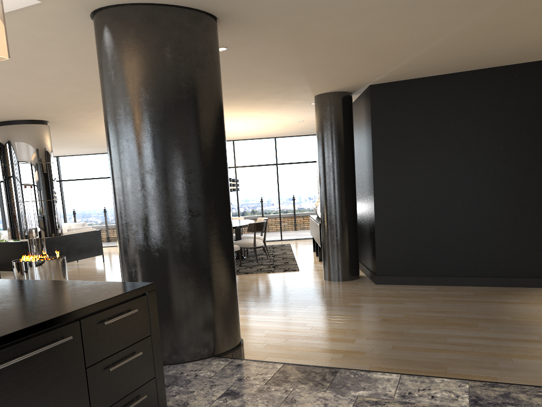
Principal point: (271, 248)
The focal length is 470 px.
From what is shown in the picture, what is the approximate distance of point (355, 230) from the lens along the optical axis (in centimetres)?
698

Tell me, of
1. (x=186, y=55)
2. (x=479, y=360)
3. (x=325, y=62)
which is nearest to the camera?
(x=186, y=55)

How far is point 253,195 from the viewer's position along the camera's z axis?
1247 centimetres

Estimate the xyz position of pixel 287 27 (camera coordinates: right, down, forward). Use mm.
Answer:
(135, -1786, 3781)

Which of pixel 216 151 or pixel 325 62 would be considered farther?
pixel 325 62

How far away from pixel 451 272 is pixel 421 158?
157 cm

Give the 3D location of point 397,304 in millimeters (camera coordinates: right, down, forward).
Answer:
(1495, 661, 5509)

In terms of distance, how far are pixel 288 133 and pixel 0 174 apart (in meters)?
6.47

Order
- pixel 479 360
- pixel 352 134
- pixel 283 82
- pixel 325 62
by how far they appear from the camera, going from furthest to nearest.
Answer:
pixel 352 134 → pixel 283 82 → pixel 325 62 → pixel 479 360

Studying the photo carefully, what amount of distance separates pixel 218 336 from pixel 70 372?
1920 mm

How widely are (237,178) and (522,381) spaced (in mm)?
9903

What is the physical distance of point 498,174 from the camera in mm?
5845

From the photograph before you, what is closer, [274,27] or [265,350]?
[274,27]

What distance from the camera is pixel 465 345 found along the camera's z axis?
4044 millimetres

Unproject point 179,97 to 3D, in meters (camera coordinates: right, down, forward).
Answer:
(-0.64, -1.05, 3.26)

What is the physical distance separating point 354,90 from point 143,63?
4.16 meters

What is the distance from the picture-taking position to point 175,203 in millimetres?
3323

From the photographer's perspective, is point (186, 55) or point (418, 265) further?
point (418, 265)

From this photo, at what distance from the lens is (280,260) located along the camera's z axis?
9.19m

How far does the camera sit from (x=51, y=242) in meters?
9.37

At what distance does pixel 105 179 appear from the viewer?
13648 millimetres

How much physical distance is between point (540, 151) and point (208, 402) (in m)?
5.06

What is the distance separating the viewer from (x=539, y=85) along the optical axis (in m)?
5.55
